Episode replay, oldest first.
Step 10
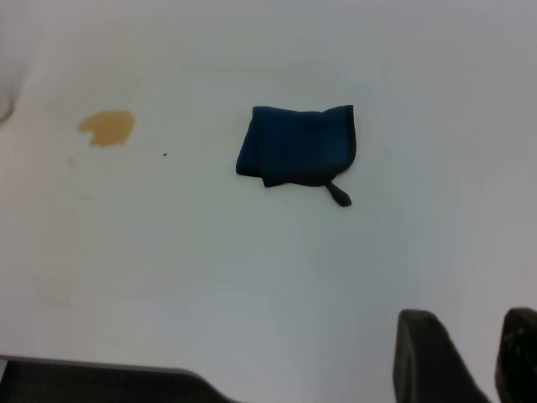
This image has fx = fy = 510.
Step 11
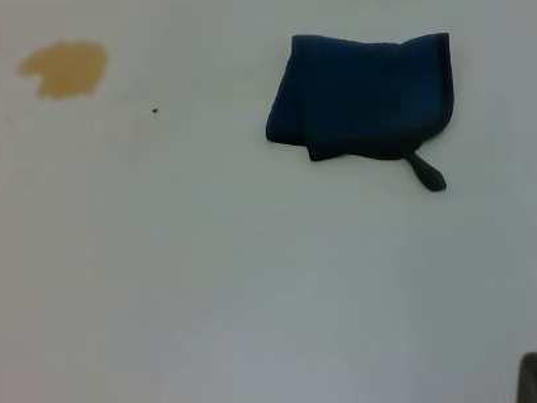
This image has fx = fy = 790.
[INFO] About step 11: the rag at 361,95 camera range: 57.6 cm
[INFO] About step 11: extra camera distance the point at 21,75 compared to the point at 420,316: 14.8 cm
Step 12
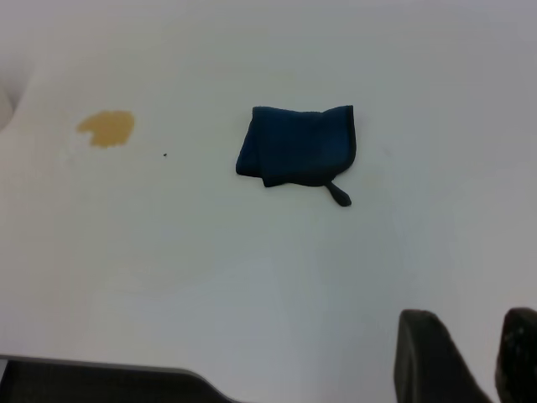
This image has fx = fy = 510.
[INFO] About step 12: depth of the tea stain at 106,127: 63.8 cm
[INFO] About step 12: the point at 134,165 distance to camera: 60.3 cm
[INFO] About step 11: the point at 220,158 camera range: 58.3 cm
